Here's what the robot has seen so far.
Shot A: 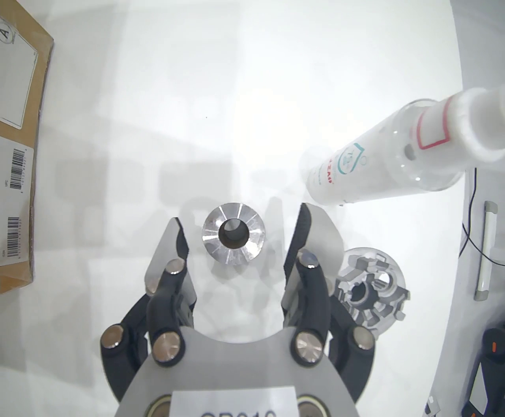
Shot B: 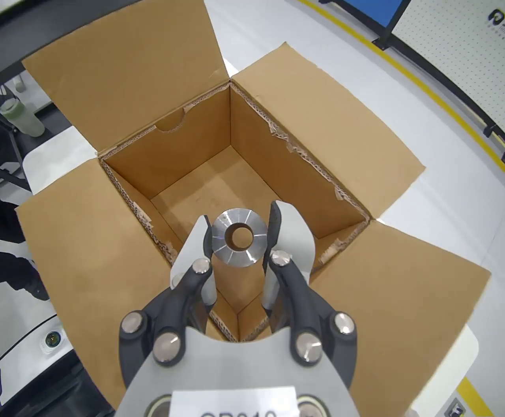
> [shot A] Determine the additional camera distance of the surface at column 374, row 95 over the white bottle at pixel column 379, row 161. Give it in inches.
3.3 inches
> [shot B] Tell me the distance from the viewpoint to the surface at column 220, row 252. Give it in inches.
4.9 inches
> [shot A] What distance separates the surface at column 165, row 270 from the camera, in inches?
3.4 inches
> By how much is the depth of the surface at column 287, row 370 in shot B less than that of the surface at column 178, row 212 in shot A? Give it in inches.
4.4 inches
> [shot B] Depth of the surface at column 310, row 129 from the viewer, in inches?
10.6 inches
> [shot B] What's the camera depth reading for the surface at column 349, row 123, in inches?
10.7 inches
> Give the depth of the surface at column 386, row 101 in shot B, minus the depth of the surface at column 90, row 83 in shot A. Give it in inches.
49.1 inches
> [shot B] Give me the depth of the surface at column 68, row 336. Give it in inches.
7.0 inches
